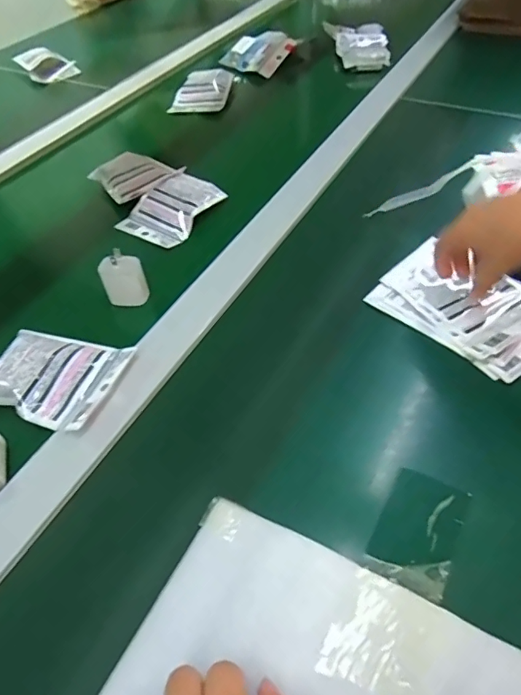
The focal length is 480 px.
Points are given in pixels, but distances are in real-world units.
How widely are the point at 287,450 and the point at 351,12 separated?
135.1cm

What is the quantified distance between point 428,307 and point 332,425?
0.923ft

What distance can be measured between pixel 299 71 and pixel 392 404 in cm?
68.4

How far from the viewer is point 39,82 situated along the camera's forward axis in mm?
943

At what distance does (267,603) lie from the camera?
0.317m

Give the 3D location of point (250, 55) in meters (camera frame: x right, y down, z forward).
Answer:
(-0.020, -0.581, 0.955)

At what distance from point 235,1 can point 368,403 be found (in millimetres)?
1190

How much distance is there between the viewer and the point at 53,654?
19.87 inches

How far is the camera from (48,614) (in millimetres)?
527

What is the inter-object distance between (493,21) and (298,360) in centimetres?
79.6

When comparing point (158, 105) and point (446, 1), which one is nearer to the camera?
point (446, 1)

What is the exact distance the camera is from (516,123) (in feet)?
2.527

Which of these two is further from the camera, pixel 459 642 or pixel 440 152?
pixel 440 152

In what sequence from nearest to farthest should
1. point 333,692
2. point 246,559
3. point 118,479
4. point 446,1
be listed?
point 333,692, point 246,559, point 118,479, point 446,1

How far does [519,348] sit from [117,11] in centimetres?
145.4

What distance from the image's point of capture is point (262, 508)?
2.252 ft

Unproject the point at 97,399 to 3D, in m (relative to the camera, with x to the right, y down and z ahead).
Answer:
(-0.144, 0.046, 0.424)

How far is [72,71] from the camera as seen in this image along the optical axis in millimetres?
954

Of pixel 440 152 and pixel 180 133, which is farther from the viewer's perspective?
pixel 180 133

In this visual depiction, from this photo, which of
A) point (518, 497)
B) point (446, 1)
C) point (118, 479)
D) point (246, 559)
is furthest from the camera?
point (446, 1)

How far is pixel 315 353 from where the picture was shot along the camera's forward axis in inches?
28.02

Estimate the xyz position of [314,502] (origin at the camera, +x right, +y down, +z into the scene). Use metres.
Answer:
(0.078, 0.222, 0.690)

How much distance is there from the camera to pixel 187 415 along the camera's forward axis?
717 mm
